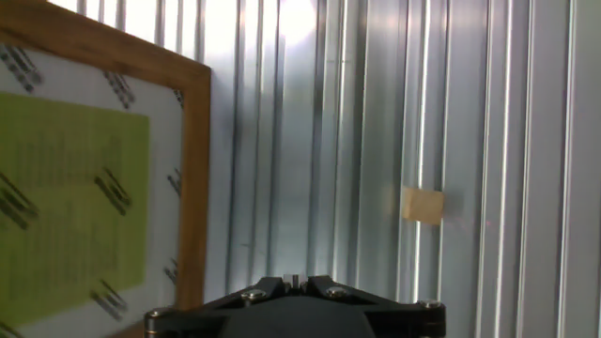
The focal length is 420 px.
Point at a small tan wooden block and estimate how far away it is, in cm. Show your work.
Position in the image: (423, 201)
Edge pixels: (403, 203), (443, 209)
Size in the image = √((443 − 403)² + (209 − 203)²) = 40 px
True size ≈ 3.6 cm
Depth = focal length × true size ÷ size in the image = 420 × 3.6 ÷ 40 = 37.8 cm
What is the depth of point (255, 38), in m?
0.422
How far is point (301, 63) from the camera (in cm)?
42.0
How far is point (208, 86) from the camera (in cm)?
42.0
